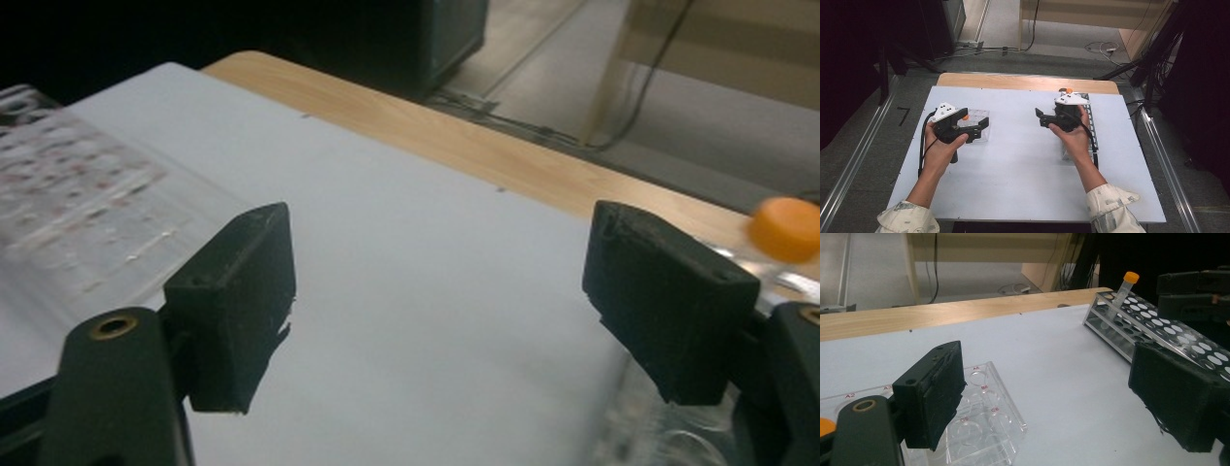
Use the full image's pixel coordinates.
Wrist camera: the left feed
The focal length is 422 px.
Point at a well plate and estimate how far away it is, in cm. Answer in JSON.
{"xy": [78, 205], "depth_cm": 21.5}
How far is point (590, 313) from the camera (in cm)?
25.6
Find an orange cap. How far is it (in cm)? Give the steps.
Pixel: (787, 228)
Opposite edges: (783, 198), (783, 260)
Size in pixels = 260 − 198 = 62 px
Actual size ≈ 2.0 cm
Depth = focal length × actual size / size in pixels = 422 × 2.0 / 62 = 13.6 cm
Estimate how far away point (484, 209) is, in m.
0.318
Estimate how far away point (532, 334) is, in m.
0.246
